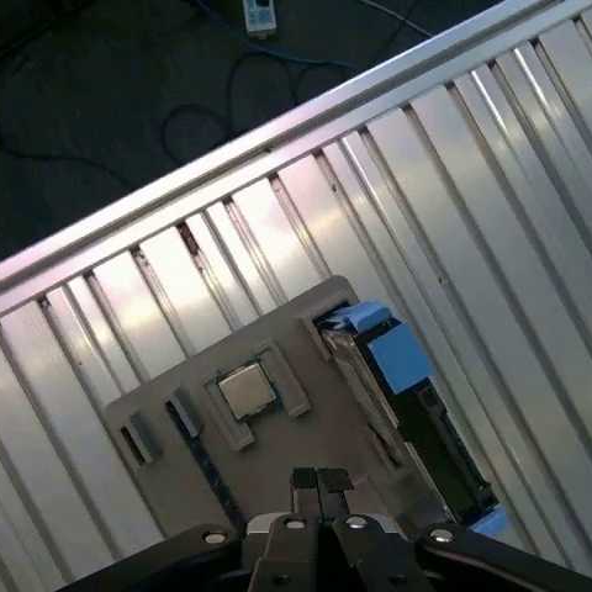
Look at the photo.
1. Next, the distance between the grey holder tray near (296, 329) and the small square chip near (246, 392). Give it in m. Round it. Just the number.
0.06
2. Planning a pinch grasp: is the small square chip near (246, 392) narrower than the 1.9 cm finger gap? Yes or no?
no
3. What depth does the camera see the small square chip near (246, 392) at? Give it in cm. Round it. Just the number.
35
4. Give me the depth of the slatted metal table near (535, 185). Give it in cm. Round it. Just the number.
39
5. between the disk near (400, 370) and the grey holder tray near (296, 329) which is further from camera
grey holder tray
